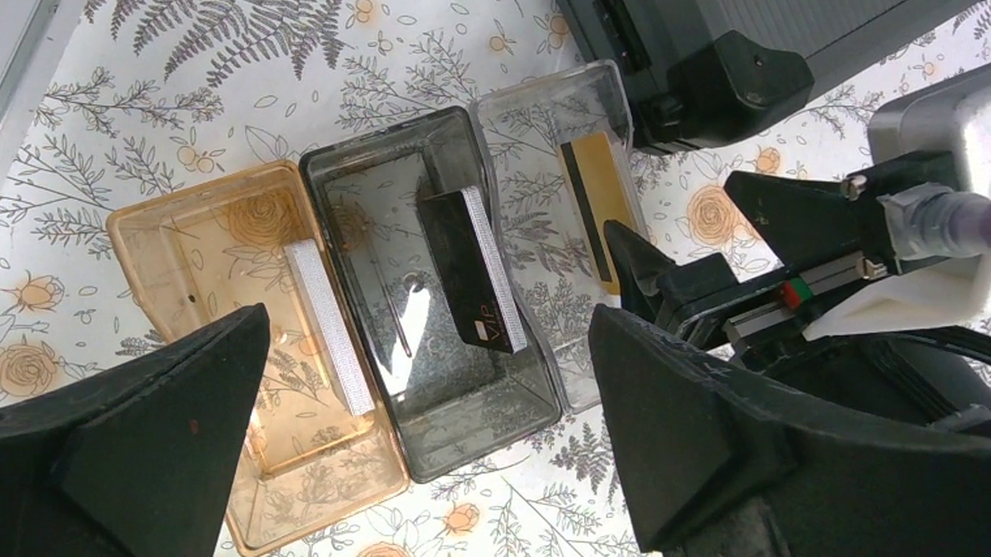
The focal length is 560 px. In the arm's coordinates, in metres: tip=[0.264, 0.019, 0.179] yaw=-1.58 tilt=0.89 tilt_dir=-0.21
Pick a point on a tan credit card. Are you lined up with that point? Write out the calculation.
Tan credit card: pixel (597, 192)
Going straight down, the gripper lands at: (364, 280)
Offset right in the image ≈ 0.124 m
Offset up in the image ≈ 0.049 m
Image right, in the arm's axes = (cos(yaw), sin(yaw)) = (cos(-1.58), sin(-1.58)) = (-0.009, -1.000)
Image up, in the arm's axes = (-sin(yaw), cos(yaw)) = (1.000, -0.009)
Move = offset right · image right + offset up · image up = 0.124 · (-0.009, -1.000) + 0.049 · (1.000, -0.009) = (0.048, -0.124) m
New position = tip + move = (0.264, 0.019) + (0.048, -0.124) = (0.312, -0.105) m
Distance to move = √(0.048² + (-0.124)²) = 0.133 m
Lined up (within 0.02 m)? 0.133 ≥ 0.02, so no
